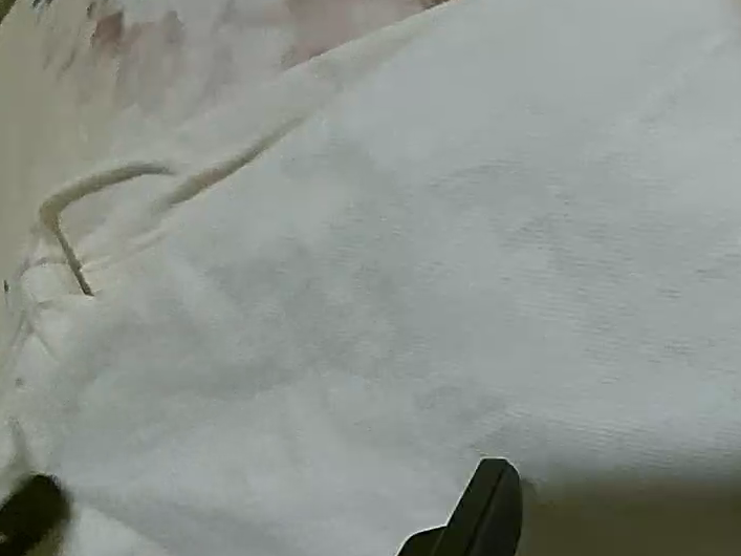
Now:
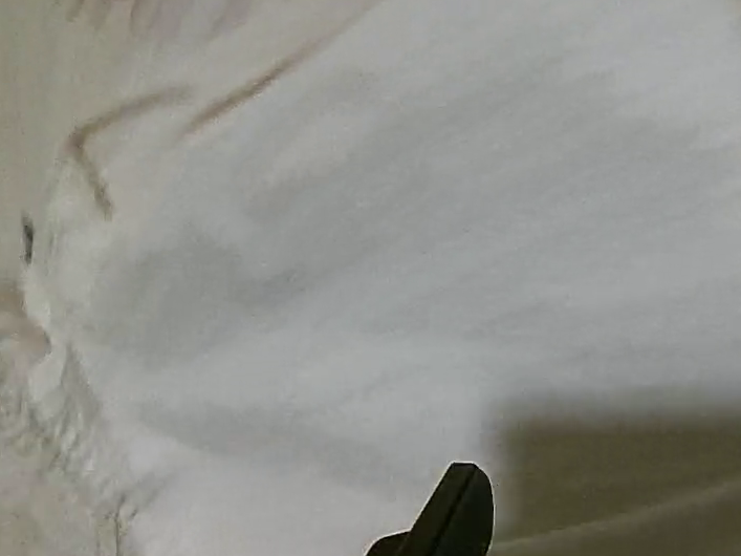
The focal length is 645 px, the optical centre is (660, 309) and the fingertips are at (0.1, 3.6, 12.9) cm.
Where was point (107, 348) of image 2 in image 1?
[62, 432]
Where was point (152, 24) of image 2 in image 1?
[136, 93]
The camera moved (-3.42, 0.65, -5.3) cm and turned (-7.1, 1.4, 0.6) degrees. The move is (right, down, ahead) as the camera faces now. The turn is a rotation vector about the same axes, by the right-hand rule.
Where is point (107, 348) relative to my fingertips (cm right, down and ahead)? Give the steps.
Same point in image 1: (62, 432)
Lens distortion: too large to triangulate
Depth by eye ≈ 18.5 cm
Right of the camera ≈ -22.0 cm
Down from the camera ≈ 1.6 cm
Offset = (right, down, depth) - fingertips = (-22.0, 1.6, 18.5) - (0.1, 3.6, 12.9) = (-22.1, -2.0, 5.6) cm
Would closing now pinch that exact spot? no
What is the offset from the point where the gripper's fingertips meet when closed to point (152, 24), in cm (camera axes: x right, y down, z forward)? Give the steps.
Same point in image 1: (136, 93)
Lens distortion: too large to triangulate
Depth by eye ≈ 17.8 cm
Right of the camera ≈ -20.3 cm
Down from the camera ≈ -11.4 cm
Offset = (right, down, depth) - fingertips = (-20.3, -11.4, 17.8) - (0.1, 3.6, 12.9) = (-20.4, -15.0, 4.9) cm
Would closing now pinch that exact spot? no
